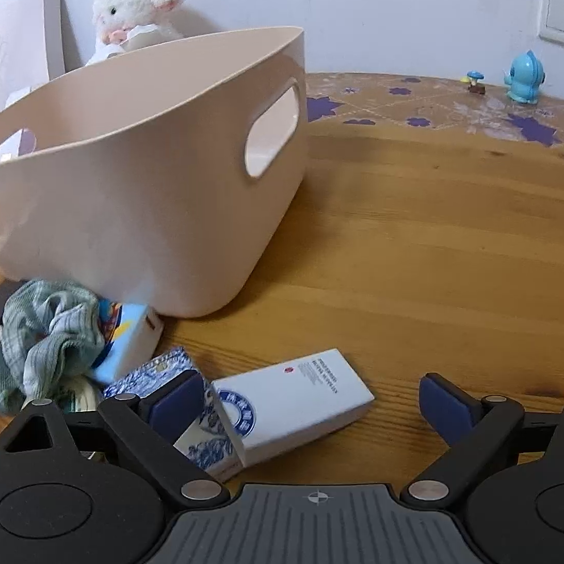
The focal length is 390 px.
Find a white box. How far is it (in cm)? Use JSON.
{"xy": [272, 409], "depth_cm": 14.5}
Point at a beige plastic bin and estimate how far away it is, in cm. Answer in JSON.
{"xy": [158, 183], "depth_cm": 13.8}
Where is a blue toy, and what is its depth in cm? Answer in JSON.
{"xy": [525, 77], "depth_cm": 38.2}
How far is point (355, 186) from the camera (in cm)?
29.0
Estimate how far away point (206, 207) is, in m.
0.162
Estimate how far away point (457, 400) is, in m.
0.106
